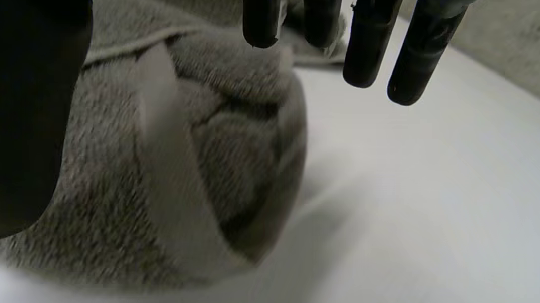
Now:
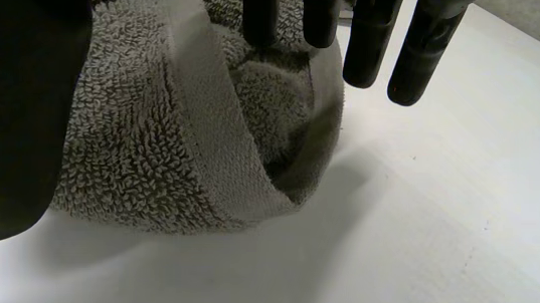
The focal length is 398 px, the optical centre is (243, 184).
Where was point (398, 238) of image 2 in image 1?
[369, 284]
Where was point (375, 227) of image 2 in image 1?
[347, 274]
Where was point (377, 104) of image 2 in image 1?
[349, 148]
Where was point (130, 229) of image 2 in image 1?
[106, 287]
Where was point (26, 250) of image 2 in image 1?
out of view
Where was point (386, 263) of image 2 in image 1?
out of view
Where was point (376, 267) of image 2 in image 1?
out of view
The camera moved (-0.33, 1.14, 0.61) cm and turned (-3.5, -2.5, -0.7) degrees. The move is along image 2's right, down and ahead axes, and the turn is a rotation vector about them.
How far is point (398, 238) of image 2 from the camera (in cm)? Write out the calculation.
Same point in image 1: (369, 284)
Lens distortion: small
Corrected for the turn = (369, 284) rotated by (3.5, 2.5, 0.7) degrees = (385, 261)
Shift in y = 261 - 238 = 23 px
Pixels from centre = 261 - 184 = 77 px
Depth = (focal length * move down - pixels from centre * move ahead) / shift = (398 * 1.14 - 77 * 0.61) / 23 = (453.72 - 46.97) / 23 = 406.75 / 23 = 17.7 cm
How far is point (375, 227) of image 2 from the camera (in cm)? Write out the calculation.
Same point in image 1: (347, 274)
Lens distortion: small
Corrected for the turn = (347, 274) rotated by (3.5, 2.5, 0.7) degrees = (363, 251)
Shift in y = 251 - 227 = 24 px
Pixels from centre = 251 - 184 = 67 px
Depth = (focal length * move down - pixels from centre * move ahead) / shift = (398 * 1.14 - 67 * 0.61) / 24 = (453.72 - 40.87) / 24 = 412.85 / 24 = 17.2 cm
